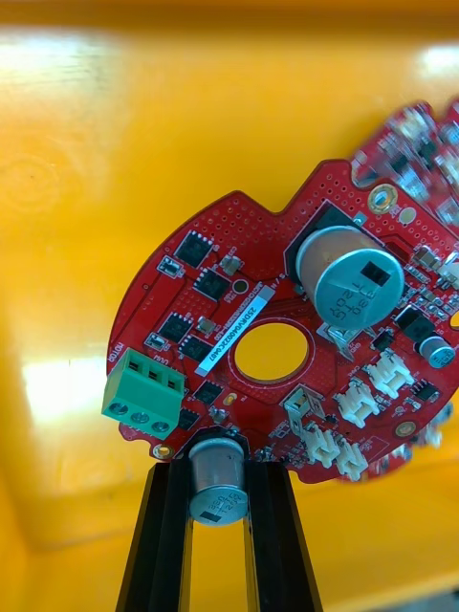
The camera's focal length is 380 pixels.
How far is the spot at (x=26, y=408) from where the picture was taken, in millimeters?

Roughly 181 mm.

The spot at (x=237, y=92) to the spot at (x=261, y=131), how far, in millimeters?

Around 17 mm.

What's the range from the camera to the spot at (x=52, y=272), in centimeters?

15.3 cm from the camera.

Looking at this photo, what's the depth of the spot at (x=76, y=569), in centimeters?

I'd estimate 21.9 cm.

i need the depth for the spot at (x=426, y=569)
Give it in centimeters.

Its depth is about 22.0 cm.

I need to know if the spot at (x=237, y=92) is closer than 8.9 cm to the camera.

No

